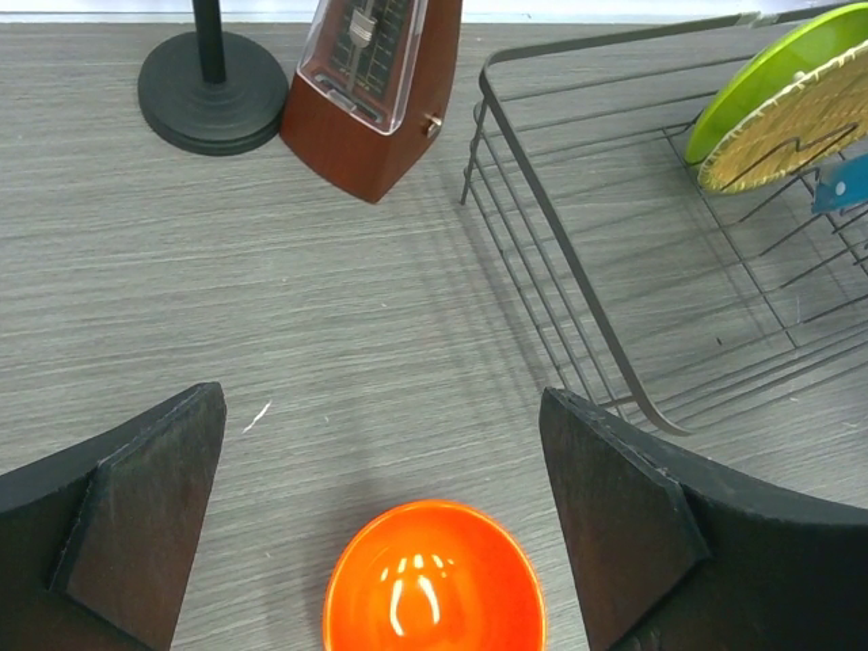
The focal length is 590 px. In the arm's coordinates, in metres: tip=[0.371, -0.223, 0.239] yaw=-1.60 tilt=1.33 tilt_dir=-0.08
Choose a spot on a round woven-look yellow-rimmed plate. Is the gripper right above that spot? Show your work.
Round woven-look yellow-rimmed plate: at (863, 87)
Where the gripper would land: (309, 518)
Error right in the picture: about 0.339 m
Error up in the picture: about 0.260 m
Picture right, in the arm's axes = (cos(yaw), sin(yaw)) = (cos(-1.60), sin(-1.60)) = (-0.029, -1.000)
Picture up, in the arm's axes = (-sin(yaw), cos(yaw)) = (1.000, -0.029)
Move = error right * picture right + error up * picture up = 0.339 * (-0.029, -1.000) + 0.260 * (1.000, -0.029) = (0.250, -0.347) m
Goal = tip + move = (0.371, -0.223) + (0.250, -0.347) = (0.621, -0.570) m
Length of the move = sqrt(0.250^2 + (-0.347)^2) = 0.428 m
Lined up (within 0.02 m)? 0.428 >= 0.02, so no
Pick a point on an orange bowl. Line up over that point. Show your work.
Orange bowl: at (431, 590)
Where the gripper would land: (309, 518)
Error right in the picture: about 0.066 m
Error up in the picture: about -0.040 m
Picture right, in the arm's axes = (cos(yaw), sin(yaw)) = (cos(-1.60), sin(-1.60)) = (-0.029, -1.000)
Picture up, in the arm's axes = (-sin(yaw), cos(yaw)) = (1.000, -0.029)
Move = error right * picture right + error up * picture up = 0.066 * (-0.029, -1.000) + (-0.040) * (1.000, -0.029) = (-0.042, -0.065) m
Goal = tip + move = (0.371, -0.223) + (-0.042, -0.065) = (0.329, -0.288) m
Length of the move = sqrt((-0.042)^2 + (-0.065)^2) = 0.077 m
Lined up before moving (within 0.02 m)? 0.077 >= 0.02, so no
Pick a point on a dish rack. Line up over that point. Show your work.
Dish rack: at (715, 304)
Where the gripper would land: (309, 518)
Error right in the picture: about 0.306 m
Error up in the picture: about 0.165 m
Picture right, in the arm's axes = (cos(yaw), sin(yaw)) = (cos(-1.60), sin(-1.60)) = (-0.029, -1.000)
Picture up, in the arm's axes = (-sin(yaw), cos(yaw)) = (1.000, -0.029)
Move = error right * picture right + error up * picture up = 0.306 * (-0.029, -1.000) + 0.165 * (1.000, -0.029) = (0.156, -0.311) m
Goal = tip + move = (0.371, -0.223) + (0.156, -0.311) = (0.527, -0.534) m
Length of the move = sqrt(0.156^2 + (-0.311)^2) = 0.348 m
Lined up before moving (within 0.02 m)? 0.348 >= 0.02, so no
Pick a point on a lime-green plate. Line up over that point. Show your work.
Lime-green plate: at (764, 68)
Where the gripper would land: (309, 518)
Error right in the picture: about 0.279 m
Error up in the picture: about 0.277 m
Picture right, in the arm's axes = (cos(yaw), sin(yaw)) = (cos(-1.60), sin(-1.60)) = (-0.029, -1.000)
Picture up, in the arm's axes = (-sin(yaw), cos(yaw)) = (1.000, -0.029)
Move = error right * picture right + error up * picture up = 0.279 * (-0.029, -1.000) + 0.277 * (1.000, -0.029) = (0.269, -0.287) m
Goal = tip + move = (0.371, -0.223) + (0.269, -0.287) = (0.640, -0.510) m
Length of the move = sqrt(0.269^2 + (-0.287)^2) = 0.393 m
Lined up before moving (within 0.02 m)? 0.393 >= 0.02, so no
